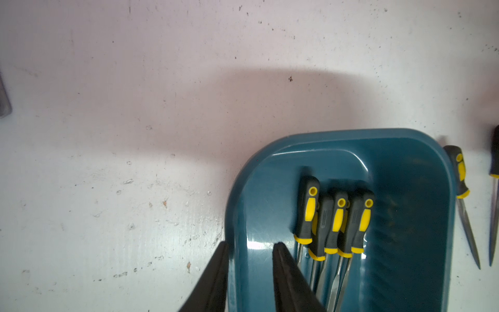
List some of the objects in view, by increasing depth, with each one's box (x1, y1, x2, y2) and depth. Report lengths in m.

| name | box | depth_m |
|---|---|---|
| blue plastic bin | [226, 129, 456, 312] | 0.162 |
| black yellow handled file | [294, 176, 319, 245] | 0.164 |
| black yellow handled file | [325, 190, 349, 254] | 0.165 |
| black yellow handled file | [308, 194, 335, 261] | 0.166 |
| black yellow handled file | [338, 190, 375, 258] | 0.167 |

